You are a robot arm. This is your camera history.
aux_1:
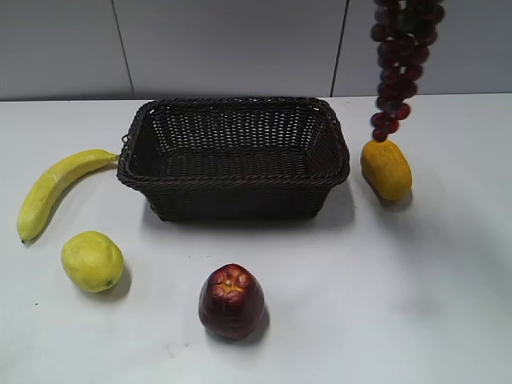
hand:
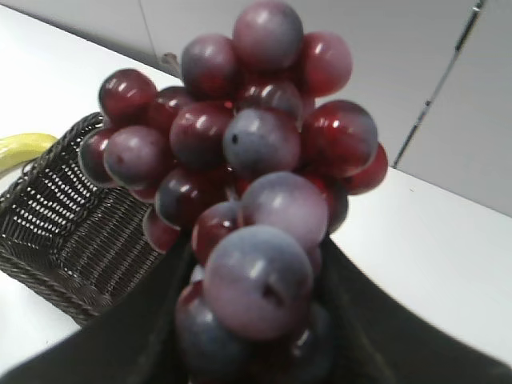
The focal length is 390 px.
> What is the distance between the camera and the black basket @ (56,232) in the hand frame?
about 463mm
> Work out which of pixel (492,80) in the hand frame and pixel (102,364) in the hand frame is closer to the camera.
pixel (102,364) in the hand frame
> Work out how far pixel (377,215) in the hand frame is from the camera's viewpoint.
about 508mm
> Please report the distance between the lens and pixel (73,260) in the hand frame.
about 465mm
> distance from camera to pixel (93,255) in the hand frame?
about 471mm
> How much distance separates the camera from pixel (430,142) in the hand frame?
about 547mm
